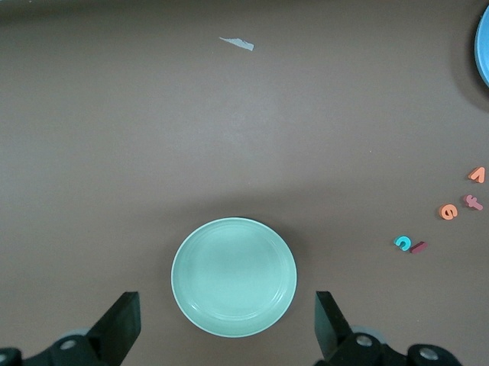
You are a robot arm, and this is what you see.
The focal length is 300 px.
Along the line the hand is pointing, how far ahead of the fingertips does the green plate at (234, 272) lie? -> The along-axis distance from the fingertips to the green plate at (234, 272) works out to 0.313 meters.
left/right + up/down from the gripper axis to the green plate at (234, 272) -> The alignment correction needed for the green plate at (234, 272) in gripper coordinates is 0.010 meters to the left and 0.107 meters down.
